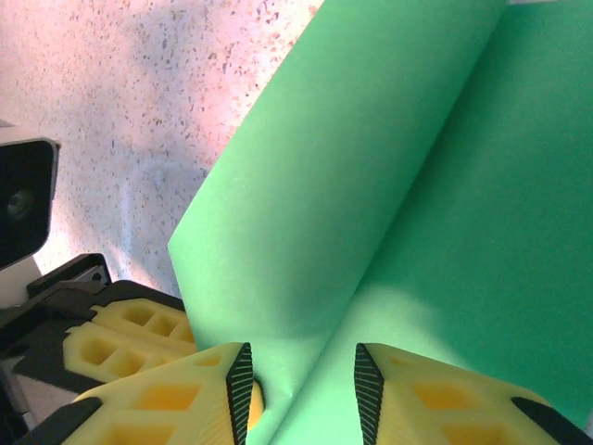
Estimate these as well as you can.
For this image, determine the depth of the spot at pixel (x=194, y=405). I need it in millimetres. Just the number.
61
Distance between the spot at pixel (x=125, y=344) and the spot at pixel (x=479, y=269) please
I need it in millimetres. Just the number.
109
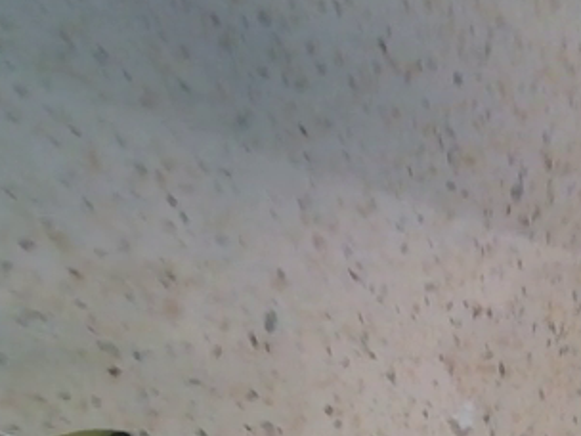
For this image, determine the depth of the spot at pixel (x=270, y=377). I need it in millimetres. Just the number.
203
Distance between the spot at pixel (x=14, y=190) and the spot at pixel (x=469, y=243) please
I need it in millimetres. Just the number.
125
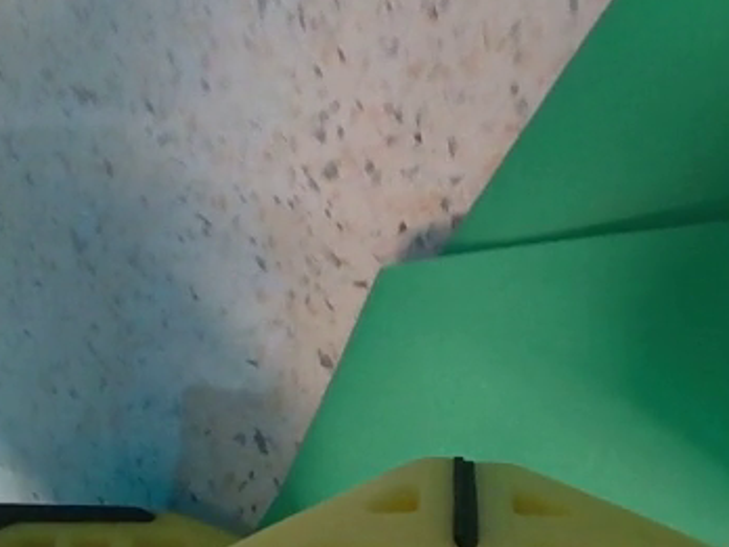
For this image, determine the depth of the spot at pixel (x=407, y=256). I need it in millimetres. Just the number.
141
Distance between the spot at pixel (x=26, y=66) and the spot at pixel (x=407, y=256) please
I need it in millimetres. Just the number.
126
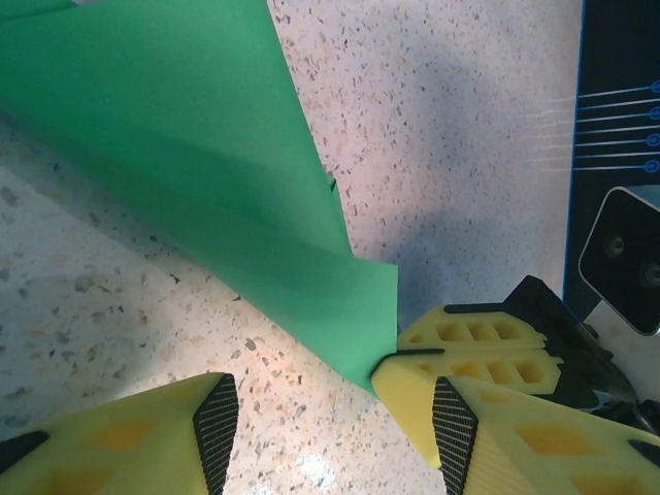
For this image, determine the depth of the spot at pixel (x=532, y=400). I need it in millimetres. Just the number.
75
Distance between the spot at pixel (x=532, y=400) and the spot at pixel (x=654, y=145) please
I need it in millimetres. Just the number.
649
